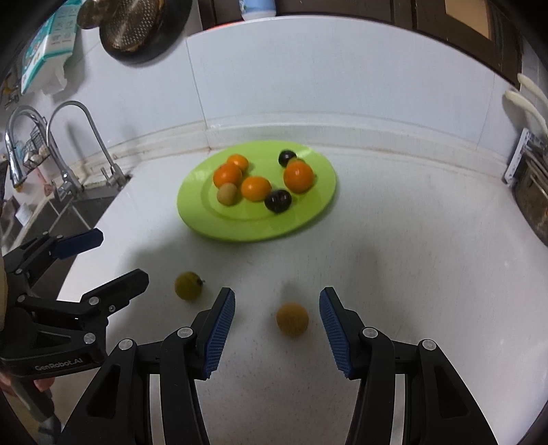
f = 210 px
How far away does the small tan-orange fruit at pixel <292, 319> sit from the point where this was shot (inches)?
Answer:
6.1 inches
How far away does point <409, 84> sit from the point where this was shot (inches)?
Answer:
9.4 inches
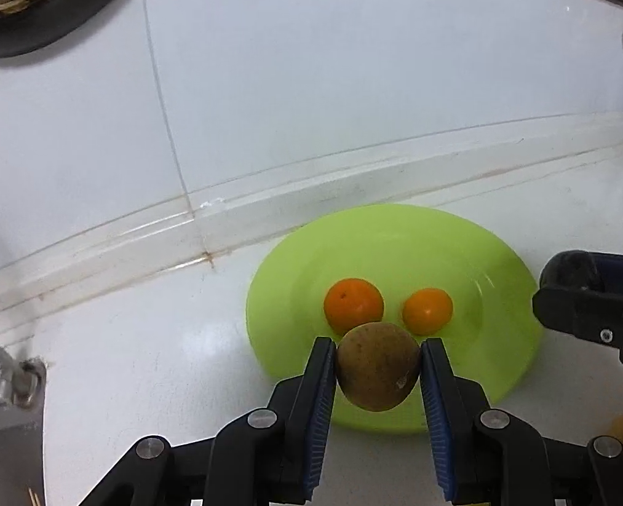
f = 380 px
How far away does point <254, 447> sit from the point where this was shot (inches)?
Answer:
2.8 inches
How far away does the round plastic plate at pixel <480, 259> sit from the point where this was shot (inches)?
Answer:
11.6 inches
